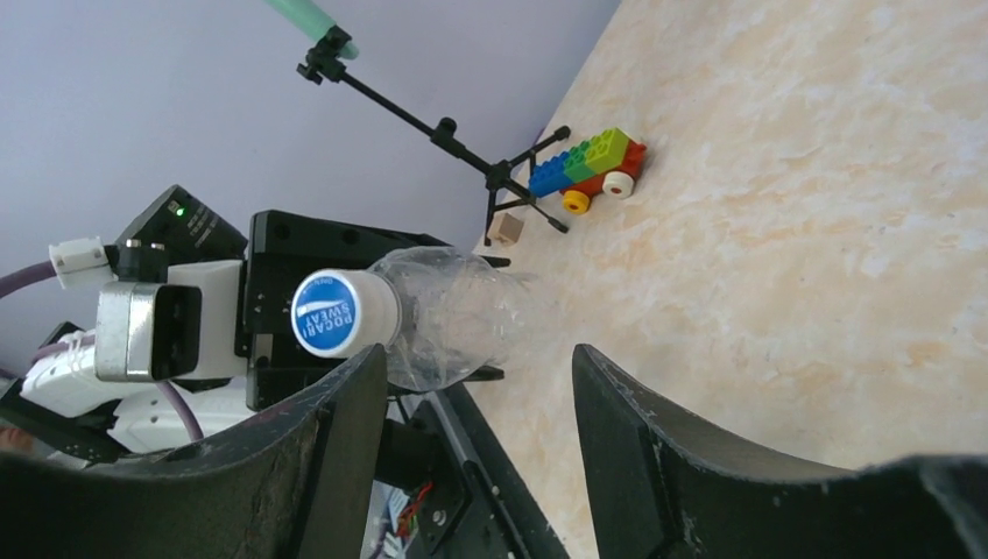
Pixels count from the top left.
Input: Which direction must the cap near 344,302 be moved, horizontally, to be centred in the photograph?
A. left B. right
Output: B. right
Input: Does the gripper lie to the right of the bottle in the frame?
A. No B. Yes
Output: B. Yes
Input: Does a forward translation of 0.0089 m leave the gripper's fingertips short of the point level with the cap near 344,302?
A. Yes B. No
Output: A. Yes
